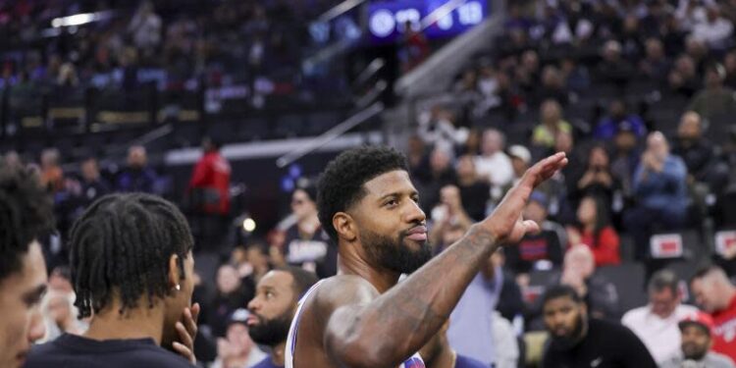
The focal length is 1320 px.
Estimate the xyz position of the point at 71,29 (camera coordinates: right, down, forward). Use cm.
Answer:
(-529, -274, 2348)

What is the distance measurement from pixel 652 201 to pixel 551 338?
4238 mm

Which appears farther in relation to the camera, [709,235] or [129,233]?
[709,235]

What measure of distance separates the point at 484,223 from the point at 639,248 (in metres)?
8.88

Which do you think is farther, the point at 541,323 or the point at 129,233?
the point at 541,323

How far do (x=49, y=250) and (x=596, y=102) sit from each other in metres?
6.90

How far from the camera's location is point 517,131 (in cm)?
1634

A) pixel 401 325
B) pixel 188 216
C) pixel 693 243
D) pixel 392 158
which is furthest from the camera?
pixel 188 216

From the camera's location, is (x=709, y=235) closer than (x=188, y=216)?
Yes

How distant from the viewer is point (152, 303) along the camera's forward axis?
3.33m

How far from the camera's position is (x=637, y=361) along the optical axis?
752 cm

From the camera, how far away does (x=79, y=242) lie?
3.44m

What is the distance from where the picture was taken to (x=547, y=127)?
14992 mm

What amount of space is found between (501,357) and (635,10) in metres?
10.9

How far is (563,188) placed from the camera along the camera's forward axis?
13.0 m

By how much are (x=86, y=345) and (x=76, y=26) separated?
21258 millimetres

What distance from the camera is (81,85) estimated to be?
64.6 ft

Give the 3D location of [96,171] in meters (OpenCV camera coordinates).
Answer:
(-3.29, -0.15, 15.99)

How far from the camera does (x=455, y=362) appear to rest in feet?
20.6

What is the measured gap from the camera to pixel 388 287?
13.9 ft

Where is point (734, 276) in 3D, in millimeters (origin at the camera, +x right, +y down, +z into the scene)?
(2925, 736, 10523)

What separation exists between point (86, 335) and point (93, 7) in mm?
22443

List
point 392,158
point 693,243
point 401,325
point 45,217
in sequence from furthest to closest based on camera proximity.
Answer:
point 693,243, point 392,158, point 401,325, point 45,217
